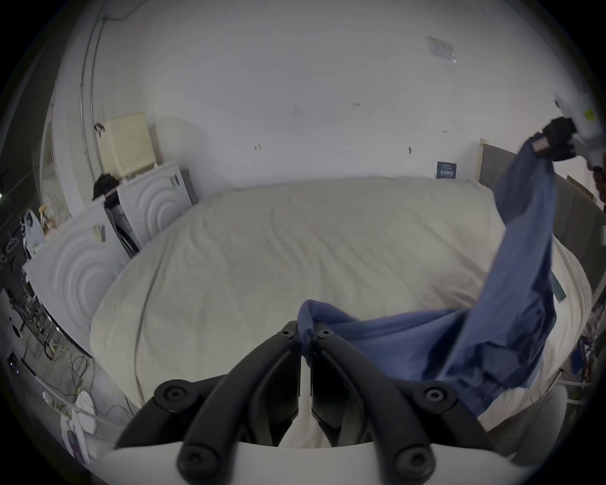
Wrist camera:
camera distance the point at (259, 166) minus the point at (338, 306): 0.788 m.
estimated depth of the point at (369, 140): 0.936 m.
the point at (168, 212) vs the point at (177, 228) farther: The point at (168, 212).
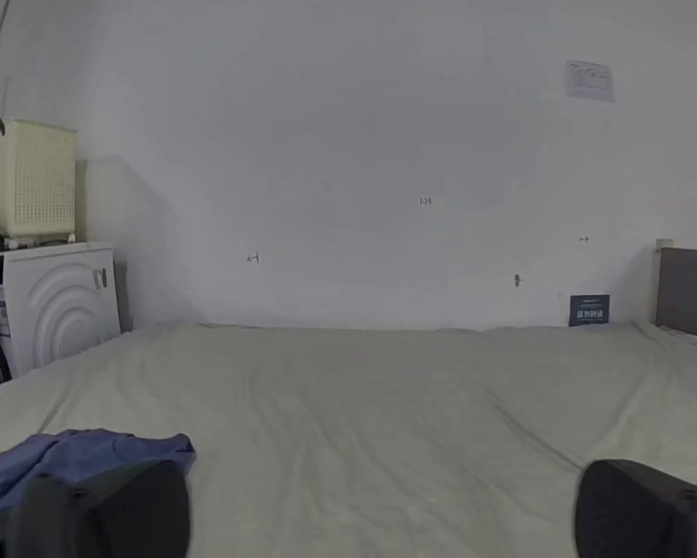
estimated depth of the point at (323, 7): 1.269 m.
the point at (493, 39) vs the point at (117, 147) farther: The point at (117, 147).
